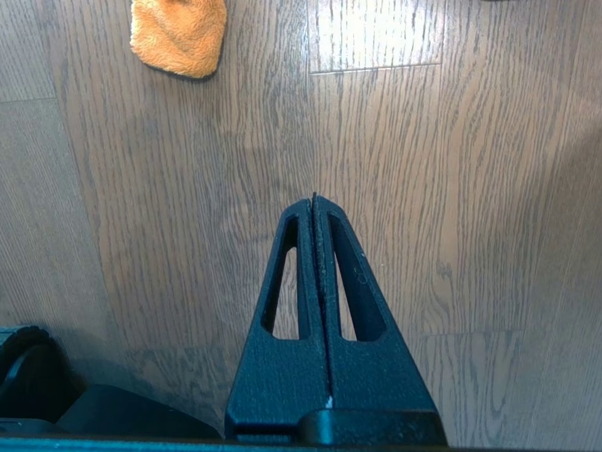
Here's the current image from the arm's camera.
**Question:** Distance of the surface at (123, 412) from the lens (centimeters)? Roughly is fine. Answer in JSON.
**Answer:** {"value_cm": 47}

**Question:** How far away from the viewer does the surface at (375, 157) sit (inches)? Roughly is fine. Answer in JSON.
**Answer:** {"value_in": 17}

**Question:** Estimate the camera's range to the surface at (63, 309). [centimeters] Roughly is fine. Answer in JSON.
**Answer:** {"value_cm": 47}

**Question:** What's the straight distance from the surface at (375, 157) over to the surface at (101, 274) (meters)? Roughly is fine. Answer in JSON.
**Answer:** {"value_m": 0.34}

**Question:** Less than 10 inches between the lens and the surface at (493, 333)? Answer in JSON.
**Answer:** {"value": false}

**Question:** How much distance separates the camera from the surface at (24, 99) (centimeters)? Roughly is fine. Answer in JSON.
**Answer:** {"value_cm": 38}

